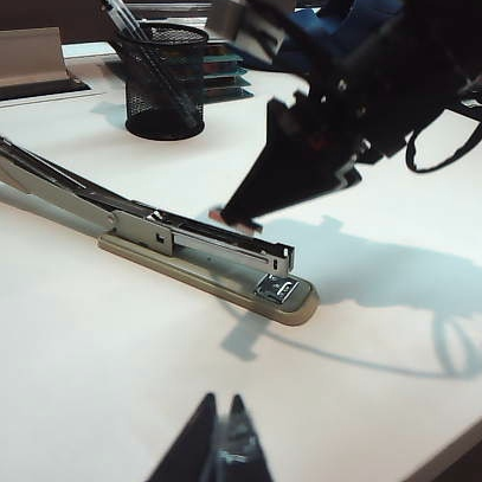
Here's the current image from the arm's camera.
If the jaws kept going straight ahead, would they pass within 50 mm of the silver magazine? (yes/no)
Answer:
No.
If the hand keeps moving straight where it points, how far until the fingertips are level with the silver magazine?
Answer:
224 mm.
